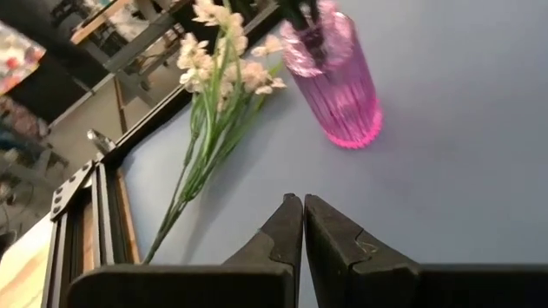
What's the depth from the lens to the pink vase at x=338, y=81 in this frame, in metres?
The depth is 0.150 m.
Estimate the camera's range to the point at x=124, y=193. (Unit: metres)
Around 0.304 m.
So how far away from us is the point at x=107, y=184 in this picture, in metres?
The depth is 0.303 m.
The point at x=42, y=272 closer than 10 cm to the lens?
No
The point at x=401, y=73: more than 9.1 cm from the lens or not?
Yes
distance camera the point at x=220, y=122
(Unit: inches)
9.8 in.
